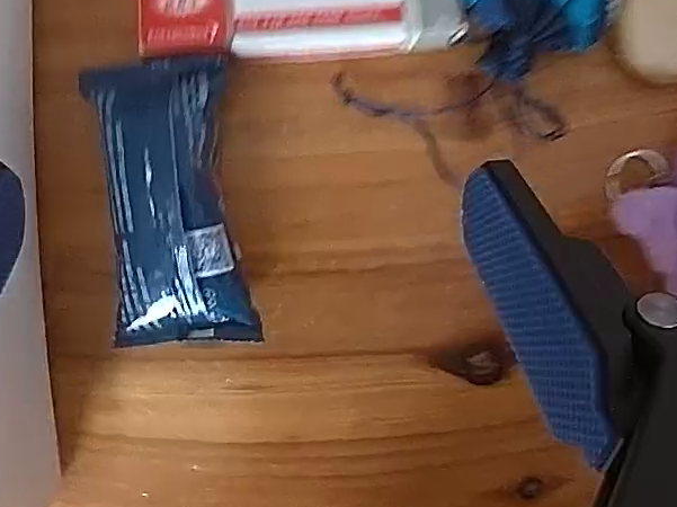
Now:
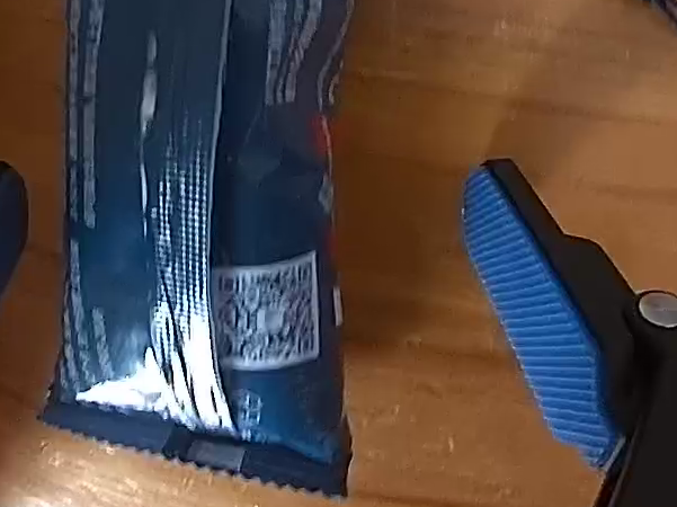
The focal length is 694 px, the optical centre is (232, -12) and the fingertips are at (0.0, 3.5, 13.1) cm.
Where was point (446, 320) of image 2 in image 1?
[291, 258]
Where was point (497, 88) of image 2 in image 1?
[288, 152]
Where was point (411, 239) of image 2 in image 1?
[265, 223]
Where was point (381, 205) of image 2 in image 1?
[248, 210]
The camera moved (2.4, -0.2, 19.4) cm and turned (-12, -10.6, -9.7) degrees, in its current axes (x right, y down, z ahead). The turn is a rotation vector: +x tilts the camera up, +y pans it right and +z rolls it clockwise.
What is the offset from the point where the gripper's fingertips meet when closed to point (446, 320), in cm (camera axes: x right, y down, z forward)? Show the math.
Match in image 1: (291, 258)
Lens distortion: large, but it has little effect on this depth
Without the rotation = (291, 258) rotated by (12, 10.6, 9.7) degrees = (383, 123)
Shift in y = 123 - 320 = -197 px
Pixels from centre = 123 - (-12) = 135 px
Depth = (focal length * move down - pixels from centre * move ahead) / shift = (694 * (-0.2) - 135 * 19.4) / (-197) = (-138.8 - 2619) / (-197) = -2757.8 / (-197) = 14.0 cm
Right of the camera: about 4.9 cm
Down from the camera: about 7.6 cm
Offset = (right, down, depth) - fingertips = (4.9, 7.6, 14.0) - (0.0, 3.5, 13.1) = (4.9, 4.1, 0.9) cm
Between the fingers? no
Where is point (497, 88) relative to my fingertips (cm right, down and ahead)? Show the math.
Match in image 1: (288, 152)
Lens distortion: too large to triangulate
Depth by eye: about 14.5 cm
Right of the camera: about 5.9 cm
Down from the camera: about 2.2 cm
Offset = (right, down, depth) - fingertips = (5.9, 2.2, 14.5) - (0.0, 3.5, 13.1) = (5.9, -1.3, 1.4) cm
Between the fingers? no
